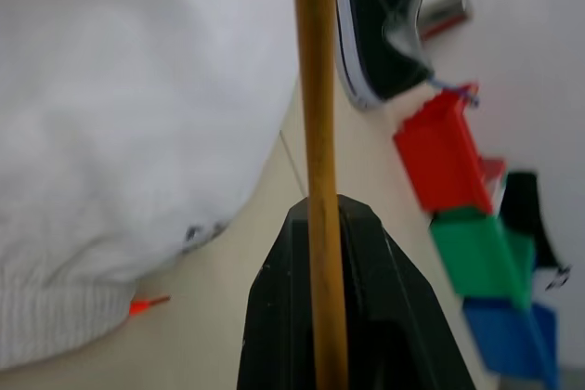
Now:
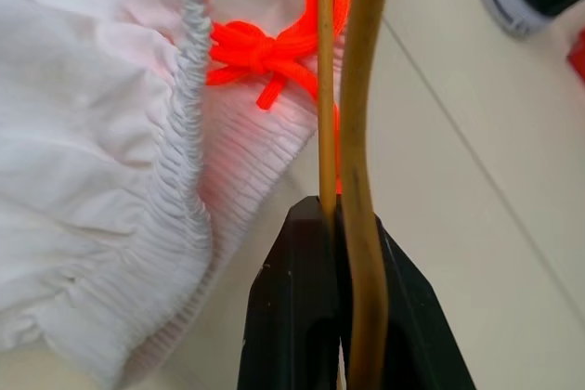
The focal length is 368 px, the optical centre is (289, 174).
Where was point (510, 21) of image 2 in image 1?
[355, 95]
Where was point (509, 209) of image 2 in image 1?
hidden
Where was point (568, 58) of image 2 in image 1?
[394, 137]
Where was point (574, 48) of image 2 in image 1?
[398, 131]
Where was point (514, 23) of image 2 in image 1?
[358, 97]
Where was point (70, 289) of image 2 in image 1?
out of view
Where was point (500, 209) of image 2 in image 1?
hidden
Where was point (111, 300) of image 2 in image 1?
out of view
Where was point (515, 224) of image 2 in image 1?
hidden
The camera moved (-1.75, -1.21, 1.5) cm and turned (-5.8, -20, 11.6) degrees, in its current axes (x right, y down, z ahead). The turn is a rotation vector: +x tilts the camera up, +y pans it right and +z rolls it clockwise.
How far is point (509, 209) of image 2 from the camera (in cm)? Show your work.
Match in image 1: hidden, so can't triangulate
Estimated depth ≈ 24.1 cm
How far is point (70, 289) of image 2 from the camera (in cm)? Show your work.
Match in image 1: out of view, so can't triangulate
Estimated depth ≈ 8.4 cm
